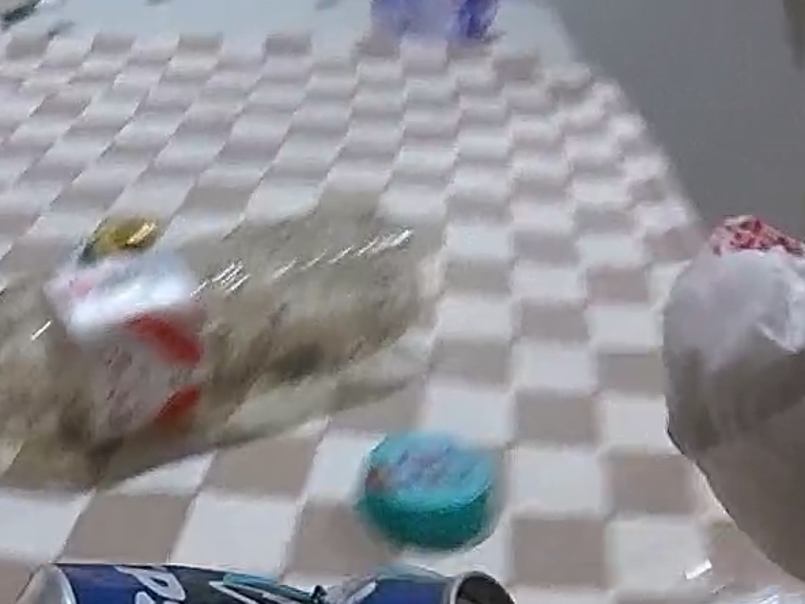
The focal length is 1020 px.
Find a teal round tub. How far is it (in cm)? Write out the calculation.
Position in the image: (430, 493)
Edges: (364, 477), (496, 505)
Size in the image = √((496 - 364)² + (505 - 477)²) = 135 px
Physical size ≈ 5.0 cm
Distance from the camera = focal length · physical size / size in the image = 1020 · 5.0 / 135 = 37.8 cm
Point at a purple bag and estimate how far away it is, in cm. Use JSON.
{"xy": [437, 3], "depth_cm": 87.9}
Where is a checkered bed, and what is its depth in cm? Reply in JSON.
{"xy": [393, 146], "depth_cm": 68.4}
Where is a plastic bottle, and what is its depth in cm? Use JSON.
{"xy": [325, 282], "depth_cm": 42.3}
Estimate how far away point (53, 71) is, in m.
0.835
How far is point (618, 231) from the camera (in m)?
0.580
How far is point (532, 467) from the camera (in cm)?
40.1
